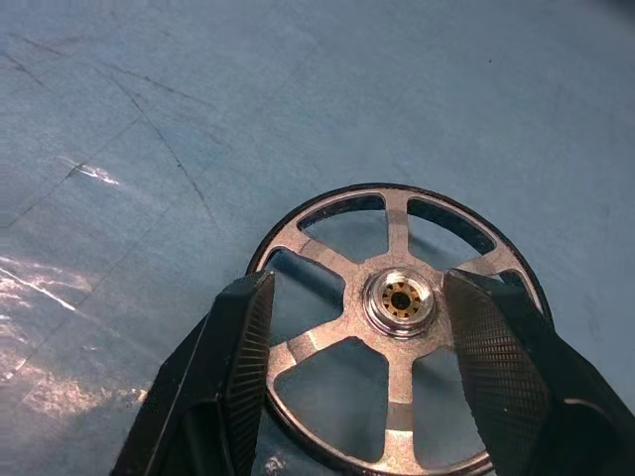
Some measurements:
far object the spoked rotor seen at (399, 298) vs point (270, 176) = point (270, 176)
